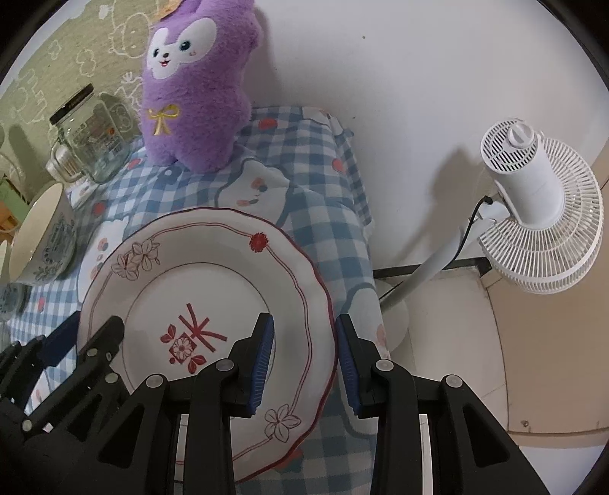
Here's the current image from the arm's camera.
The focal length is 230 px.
Operator: closer one? pixel <177, 319> / pixel <372, 347>
Tell me briefly.
Robot: Pixel <372, 347>, it seems.
Operator: camera to pixel <327, 327> distance pls
Tell me briefly.
Robot: Close to 12 cm.
Operator: Can you tell how far pixel <217, 327> is from the camera? Tell me briefly.
Robot: 14 cm.
Operator: how far is pixel <327, 327> from pixel <120, 282> in real life
Tell me briefly.
Robot: Looks like 15 cm.
Operator: How far do you reckon pixel <166, 224> is from pixel <217, 327>? Tell me briefly.
Robot: About 8 cm, straight-line.
